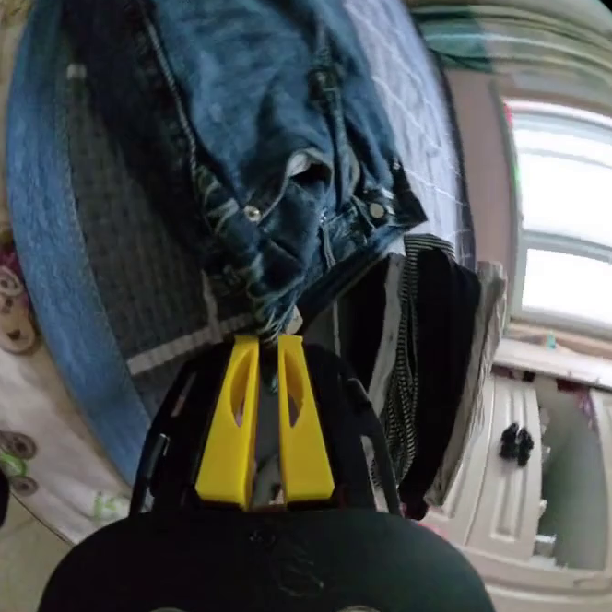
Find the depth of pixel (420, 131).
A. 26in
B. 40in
A. 26in

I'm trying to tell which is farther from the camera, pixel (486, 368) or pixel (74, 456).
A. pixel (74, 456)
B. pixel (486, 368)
B. pixel (486, 368)

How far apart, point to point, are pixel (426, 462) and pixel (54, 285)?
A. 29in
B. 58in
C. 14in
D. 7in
C. 14in

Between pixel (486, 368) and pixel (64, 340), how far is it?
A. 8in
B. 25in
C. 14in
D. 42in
C. 14in

